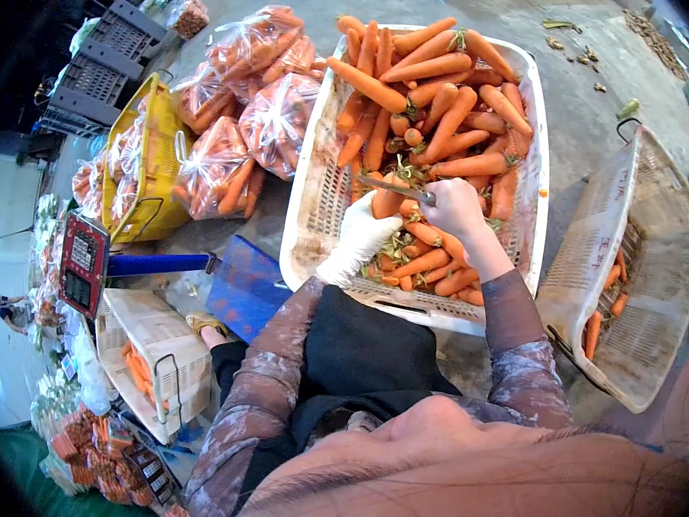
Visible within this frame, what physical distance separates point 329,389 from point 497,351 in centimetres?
25.9

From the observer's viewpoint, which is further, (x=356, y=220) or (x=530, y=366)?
(x=356, y=220)

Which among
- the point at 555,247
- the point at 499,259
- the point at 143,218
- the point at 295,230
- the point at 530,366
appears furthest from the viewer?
the point at 143,218

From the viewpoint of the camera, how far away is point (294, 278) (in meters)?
0.484

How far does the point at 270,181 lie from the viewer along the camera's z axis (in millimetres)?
866

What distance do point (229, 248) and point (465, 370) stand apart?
84.6 cm

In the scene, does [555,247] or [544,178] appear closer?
[544,178]

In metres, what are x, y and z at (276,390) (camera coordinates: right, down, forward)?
(-0.087, 0.163, 0.292)

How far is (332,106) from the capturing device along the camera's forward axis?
0.505m

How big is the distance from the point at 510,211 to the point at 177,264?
3.423 ft

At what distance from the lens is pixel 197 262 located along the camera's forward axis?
837mm

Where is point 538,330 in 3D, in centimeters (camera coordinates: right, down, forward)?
(28.8, 10.7, 30.6)

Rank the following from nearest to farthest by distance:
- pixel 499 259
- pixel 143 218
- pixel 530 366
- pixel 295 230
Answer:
pixel 530 366
pixel 499 259
pixel 295 230
pixel 143 218

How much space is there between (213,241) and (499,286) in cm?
97.7

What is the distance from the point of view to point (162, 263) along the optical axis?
83.1cm

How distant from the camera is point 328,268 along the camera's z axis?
0.383m

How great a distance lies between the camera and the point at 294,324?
0.359 metres

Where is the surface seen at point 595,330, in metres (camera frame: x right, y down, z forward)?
(0.798, 0.225, 0.530)

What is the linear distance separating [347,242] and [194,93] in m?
0.892

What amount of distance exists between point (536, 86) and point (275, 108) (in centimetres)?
65.6

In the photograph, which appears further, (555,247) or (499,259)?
(555,247)

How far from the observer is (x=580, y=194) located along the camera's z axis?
576 millimetres

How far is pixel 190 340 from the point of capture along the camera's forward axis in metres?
0.819
